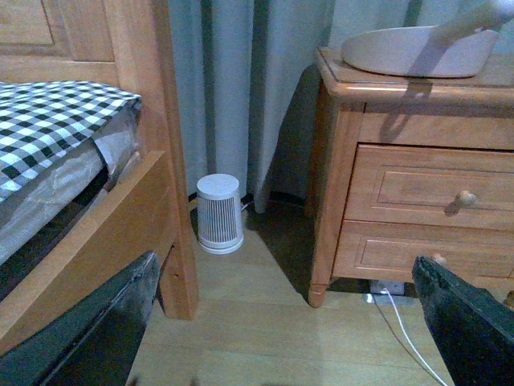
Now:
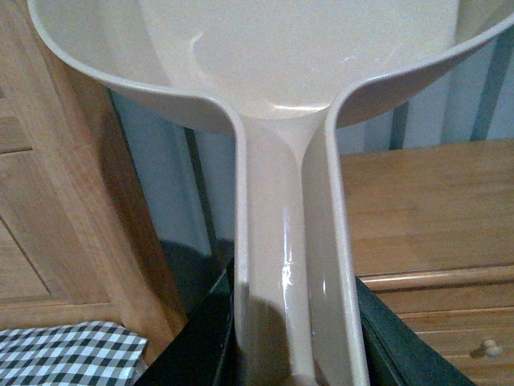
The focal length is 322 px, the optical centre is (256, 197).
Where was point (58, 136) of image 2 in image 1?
out of view
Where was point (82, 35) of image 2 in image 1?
out of view
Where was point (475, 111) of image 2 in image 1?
hidden
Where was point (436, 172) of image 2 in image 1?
hidden
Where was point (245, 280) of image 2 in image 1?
moved
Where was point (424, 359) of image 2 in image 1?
on the gripper
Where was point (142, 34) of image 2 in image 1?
out of view
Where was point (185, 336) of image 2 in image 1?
on the gripper
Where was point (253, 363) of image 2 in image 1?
moved
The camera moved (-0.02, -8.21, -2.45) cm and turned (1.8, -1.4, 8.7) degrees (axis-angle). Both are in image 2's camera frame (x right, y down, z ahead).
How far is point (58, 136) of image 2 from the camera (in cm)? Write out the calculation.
In image 1: out of view, so can't triangulate
Depth ≈ 29.9 cm
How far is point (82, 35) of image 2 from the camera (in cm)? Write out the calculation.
In image 1: out of view, so can't triangulate
Depth ≈ 15.4 cm
